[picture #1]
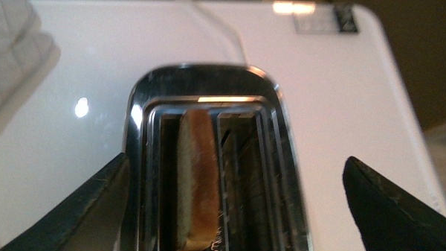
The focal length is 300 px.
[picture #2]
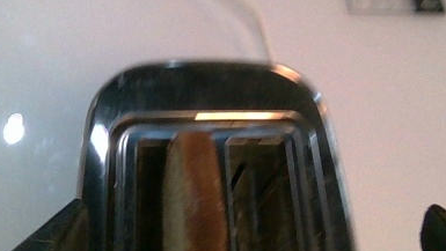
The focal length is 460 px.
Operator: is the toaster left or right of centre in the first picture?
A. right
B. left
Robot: B
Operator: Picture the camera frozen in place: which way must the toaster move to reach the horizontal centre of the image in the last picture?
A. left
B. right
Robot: B
